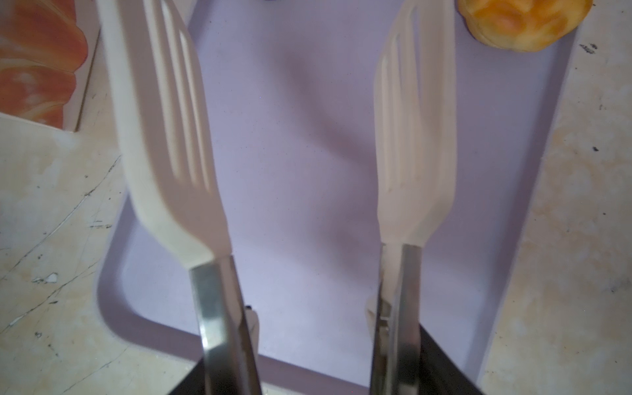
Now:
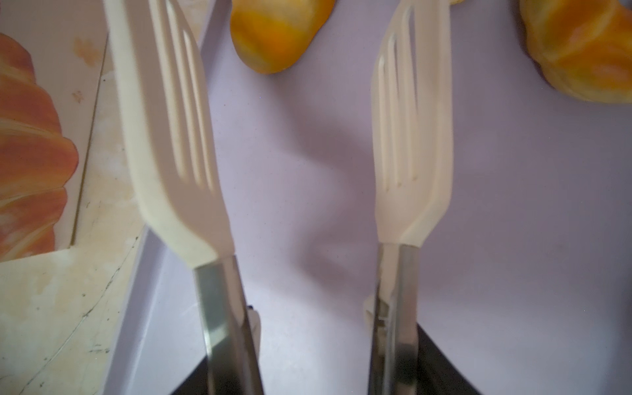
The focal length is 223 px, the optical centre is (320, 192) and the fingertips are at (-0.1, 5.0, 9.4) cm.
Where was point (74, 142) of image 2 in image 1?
[85, 35]
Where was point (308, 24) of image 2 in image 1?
out of view
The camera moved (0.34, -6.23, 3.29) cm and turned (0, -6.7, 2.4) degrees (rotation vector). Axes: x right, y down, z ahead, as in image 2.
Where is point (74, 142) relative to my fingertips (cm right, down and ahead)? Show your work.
Match in image 1: (85, 35)
Lens distortion: small, but non-square pixels can throw off triangulation
Depth by eye ~ 12.7 cm
Right of the camera ~ -14.1 cm
Down from the camera ~ -2.7 cm
Offset = (right, down, depth) - fingertips = (-14.1, -2.7, 12.7) - (-0.1, 5.0, 9.4) = (-14.0, -7.7, 3.3) cm
Is that point where the fingertips would close? no
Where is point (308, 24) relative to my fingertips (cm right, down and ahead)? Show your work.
Match in image 1: out of view, so can't triangulate
Depth by eye ~ 11.0 cm
Right of the camera ~ -0.6 cm
Down from the camera ~ -7.8 cm
Offset = (right, down, depth) - fingertips = (-0.6, -7.8, 11.0) - (-0.1, 5.0, 9.4) = (-0.5, -12.8, 1.6) cm
Is that point where the fingertips would close? no
